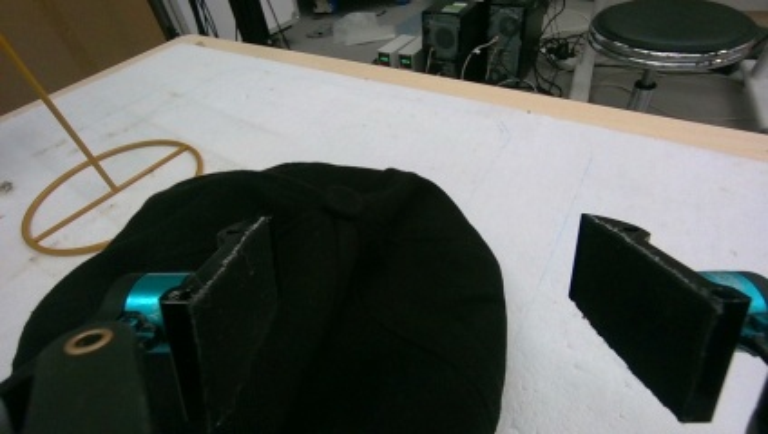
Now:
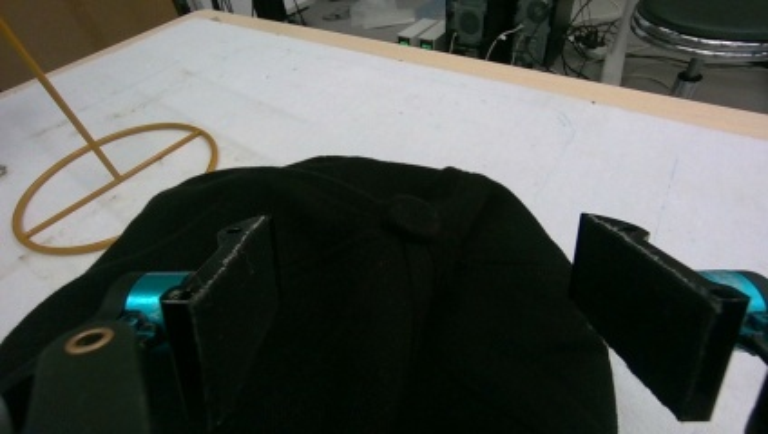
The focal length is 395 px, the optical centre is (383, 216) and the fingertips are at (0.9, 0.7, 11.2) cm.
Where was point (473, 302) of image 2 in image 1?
[398, 268]
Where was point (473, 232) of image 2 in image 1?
[401, 216]
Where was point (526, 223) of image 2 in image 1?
[446, 209]
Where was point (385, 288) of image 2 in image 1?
[321, 252]
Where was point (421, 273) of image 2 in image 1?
[347, 241]
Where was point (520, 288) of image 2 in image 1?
[437, 257]
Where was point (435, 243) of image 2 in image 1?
[360, 220]
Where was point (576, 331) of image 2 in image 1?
[479, 289]
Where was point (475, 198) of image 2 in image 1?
[402, 189]
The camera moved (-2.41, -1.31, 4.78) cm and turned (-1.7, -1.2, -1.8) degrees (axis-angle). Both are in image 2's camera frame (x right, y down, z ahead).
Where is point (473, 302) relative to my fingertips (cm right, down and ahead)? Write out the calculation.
Match in image 1: (398, 268)
Lens distortion: small
Corrected for the turn = (398, 268) rotated by (1.7, 1.2, 1.8) degrees = (405, 257)
Parallax in x = 405 − 473 = -68 px
Pixels from centre = 405 − 383 = 22 px
Depth = (focal length × move right − pixels from centre × move ahead) ÷ parallax = (395 × (-2.41) − 22 × 4.78) ÷ (-68) = (-951.95 − 105.16) ÷ (-68) = -1057.11 ÷ (-68) = 15.5 cm
Right of the camera = (x − centre x) × depth ÷ focal length = (473 − 383) × 15.5 ÷ 395 = 3.5 cm
Down from the camera = (y − centre y) × depth ÷ focal length = (302 − 216) × 15.5 ÷ 395 = 3.4 cm
From the fingertips = (right, down, depth) − fingertips = (3.5, 3.4, 15.5) − (0.9, 0.7, 11.2) = (2.6, 2.7, 4.3) cm
Would the fingertips close on that exact spot? no
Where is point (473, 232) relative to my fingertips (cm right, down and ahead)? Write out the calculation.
Match in image 1: (401, 216)
Lens distortion: small
Corrected for the turn = (401, 216) rotated by (1.7, 1.2, 1.8) degrees = (409, 205)
Parallax in x = 409 − 473 = -64 px
Pixels from centre = 409 − 383 = 26 px
Depth = (focal length × move right − pixels from centre × move ahead) ÷ parallax = (395 × (-2.41) − 26 × 4.78) ÷ (-64) = (-951.95 − 124.28) ÷ (-64) = -1076.23 ÷ (-64) = 16.8 cm
Right of the camera = (x − centre x) × depth ÷ focal length = (473 − 383) × 16.8 ÷ 395 = 3.8 cm
Down from the camera = (y − centre y) × depth ÷ focal length = (232 − 216) × 16.8 ÷ 395 = 0.7 cm
From the fingertips = (right, down, depth) − fingertips = (3.8, 0.7, 16.8) − (0.9, 0.7, 11.2) = (2.9, 0.0, 5.6) cm
Would the fingertips close on that exact spot? no
